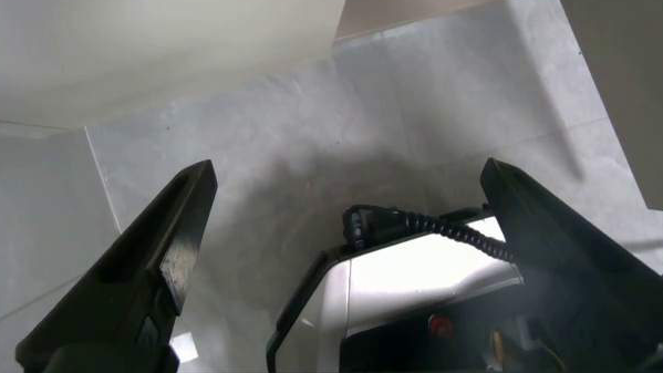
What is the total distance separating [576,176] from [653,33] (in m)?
0.305

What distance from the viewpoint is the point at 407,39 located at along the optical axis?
2.098ft

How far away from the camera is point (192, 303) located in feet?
2.136

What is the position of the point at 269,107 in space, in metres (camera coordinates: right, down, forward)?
(-0.107, -0.135, 0.621)

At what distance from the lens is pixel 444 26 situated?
64.6 cm

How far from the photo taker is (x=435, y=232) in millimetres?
428

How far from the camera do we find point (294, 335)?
0.471m

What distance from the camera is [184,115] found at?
0.605 metres

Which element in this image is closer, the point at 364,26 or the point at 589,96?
the point at 364,26

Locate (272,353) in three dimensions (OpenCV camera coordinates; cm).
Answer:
(-8.1, 22.9, 49.1)

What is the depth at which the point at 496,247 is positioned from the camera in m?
0.430

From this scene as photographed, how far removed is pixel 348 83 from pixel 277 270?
0.361 meters

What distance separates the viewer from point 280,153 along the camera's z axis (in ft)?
2.077

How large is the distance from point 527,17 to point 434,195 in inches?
14.50

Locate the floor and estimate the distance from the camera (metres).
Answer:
(303, 149), 0.638 metres

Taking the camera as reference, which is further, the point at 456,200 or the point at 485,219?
the point at 456,200

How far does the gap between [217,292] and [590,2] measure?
0.757m

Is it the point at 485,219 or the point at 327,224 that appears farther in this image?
the point at 327,224
